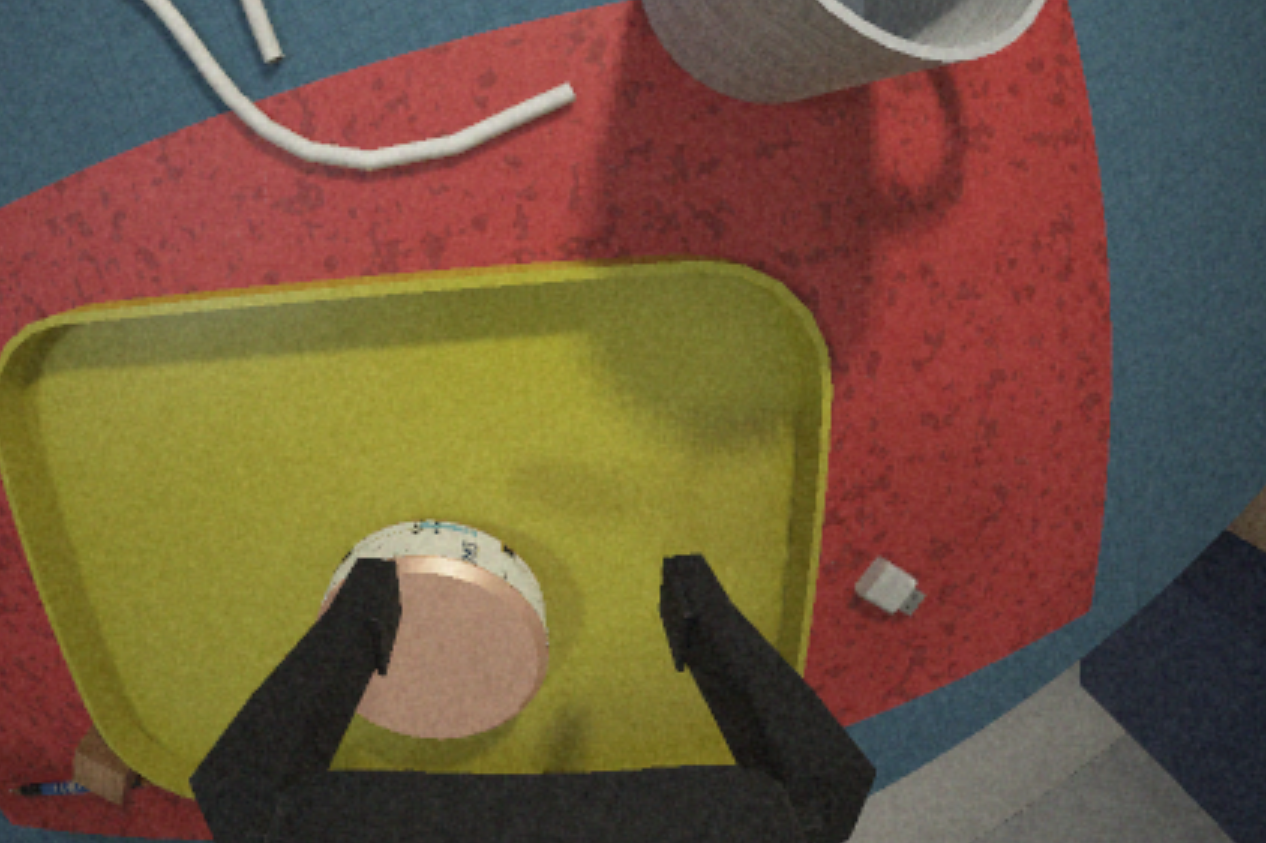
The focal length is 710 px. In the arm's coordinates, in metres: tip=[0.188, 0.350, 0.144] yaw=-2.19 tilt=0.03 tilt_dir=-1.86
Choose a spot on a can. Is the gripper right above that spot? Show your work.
Can: pixel (454, 631)
Going straight down, the gripper lands at: (521, 466)
Error right in the picture: about -0.025 m
Error up in the picture: about -0.047 m
Picture right, in the arm's axes = (cos(yaw), sin(yaw)) = (cos(-2.19), sin(-2.19)) = (-0.580, -0.814)
Picture up, in the arm's axes = (-sin(yaw), cos(yaw)) = (0.814, -0.580)
Move = error right * picture right + error up * picture up = -0.025 * (-0.580, -0.814) + (-0.047) * (0.814, -0.580) = (-0.024, 0.048) m
Goal = tip + move = (0.188, 0.350) + (-0.024, 0.048) = (0.164, 0.398) m
Distance to move = sqrt((-0.024)^2 + 0.048^2) = 0.054 m
Lined up (within 0.02 m)? 0.054 >= 0.02, so no
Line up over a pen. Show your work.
Pen: pixel (67, 787)
Going straight down, the gripper lands at: (521, 466)
Error right in the picture: about -0.259 m
Error up in the picture: about -0.207 m
Picture right, in the arm's axes = (cos(yaw), sin(yaw)) = (cos(-2.19), sin(-2.19)) = (-0.580, -0.814)
Picture up, in the arm's axes = (-sin(yaw), cos(yaw)) = (0.814, -0.580)
Move = error right * picture right + error up * picture up = -0.259 * (-0.580, -0.814) + (-0.207) * (0.814, -0.580) = (-0.018, 0.331) m
Goal = tip + move = (0.188, 0.350) + (-0.018, 0.331) = (0.170, 0.681) m
Distance to move = sqrt((-0.018)^2 + 0.331^2) = 0.331 m
Lined up before the move (within 0.02 m)? 0.331 >= 0.02, so no
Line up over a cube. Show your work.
Cube: pixel (100, 769)
Going straight down, the gripper lands at: (521, 466)
Error right in the picture: about -0.206 m
Error up in the picture: about -0.157 m
Picture right, in the arm's axes = (cos(yaw), sin(yaw)) = (cos(-2.19), sin(-2.19)) = (-0.580, -0.814)
Picture up, in the arm's axes = (-sin(yaw), cos(yaw)) = (0.814, -0.580)
Move = error right * picture right + error up * picture up = -0.206 * (-0.580, -0.814) + (-0.157) * (0.814, -0.580) = (-0.008, 0.259) m
Goal = tip + move = (0.188, 0.350) + (-0.008, 0.259) = (0.180, 0.609) m
Distance to move = sqrt((-0.008)^2 + 0.259^2) = 0.259 m
Lined up before the move (within 0.02 m)? 0.259 >= 0.02, so no
